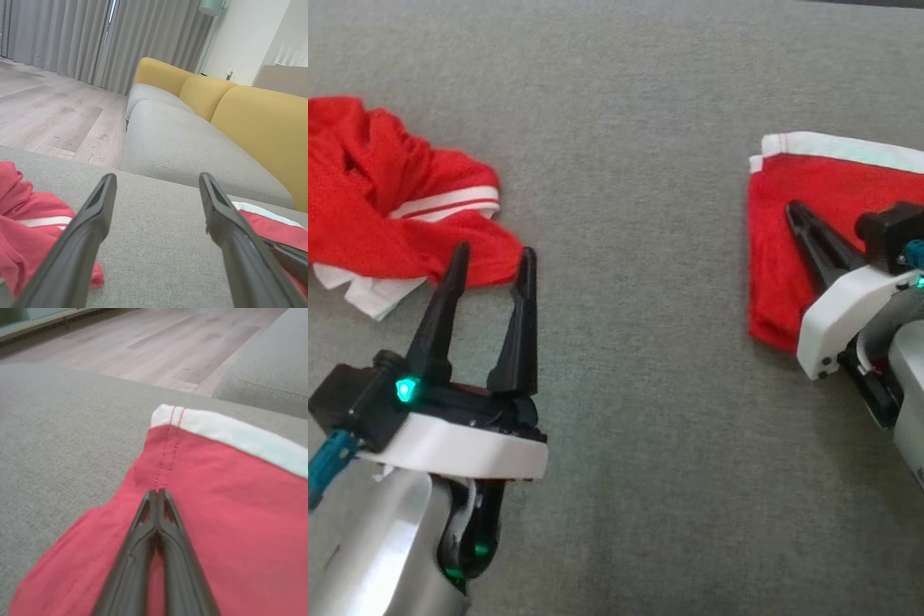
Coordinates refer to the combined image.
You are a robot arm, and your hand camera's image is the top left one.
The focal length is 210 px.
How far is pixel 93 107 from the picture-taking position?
217.3 centimetres

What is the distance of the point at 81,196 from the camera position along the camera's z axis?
0.274 meters

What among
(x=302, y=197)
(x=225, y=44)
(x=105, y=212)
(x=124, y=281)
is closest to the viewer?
(x=105, y=212)

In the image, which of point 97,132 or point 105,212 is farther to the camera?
point 97,132

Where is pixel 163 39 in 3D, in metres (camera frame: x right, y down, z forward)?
(0.147, -1.759, 3.260)

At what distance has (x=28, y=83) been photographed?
219.2 cm

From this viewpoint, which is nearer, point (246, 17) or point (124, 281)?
point (124, 281)

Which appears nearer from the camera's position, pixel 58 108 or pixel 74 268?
pixel 74 268

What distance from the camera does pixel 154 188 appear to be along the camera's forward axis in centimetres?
36.1

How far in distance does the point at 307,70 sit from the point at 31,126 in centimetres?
174.0

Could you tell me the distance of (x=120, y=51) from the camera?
327.3 centimetres

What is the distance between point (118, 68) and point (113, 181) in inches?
140.45

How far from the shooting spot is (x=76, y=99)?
2.256m

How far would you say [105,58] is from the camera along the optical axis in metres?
3.285

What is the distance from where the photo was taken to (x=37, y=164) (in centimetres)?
32.2

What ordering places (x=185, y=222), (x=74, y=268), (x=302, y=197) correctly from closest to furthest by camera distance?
(x=74, y=268)
(x=185, y=222)
(x=302, y=197)

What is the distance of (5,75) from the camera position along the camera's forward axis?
2.202 metres

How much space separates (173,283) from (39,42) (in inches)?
149.41

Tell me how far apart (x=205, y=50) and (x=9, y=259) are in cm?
360.3

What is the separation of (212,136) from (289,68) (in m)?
0.935

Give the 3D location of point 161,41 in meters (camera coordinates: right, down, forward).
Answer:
(0.121, -1.729, 3.266)

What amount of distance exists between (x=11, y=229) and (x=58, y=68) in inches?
143.73

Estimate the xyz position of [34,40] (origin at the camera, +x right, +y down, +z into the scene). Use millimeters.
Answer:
(-1749, -1670, 3084)
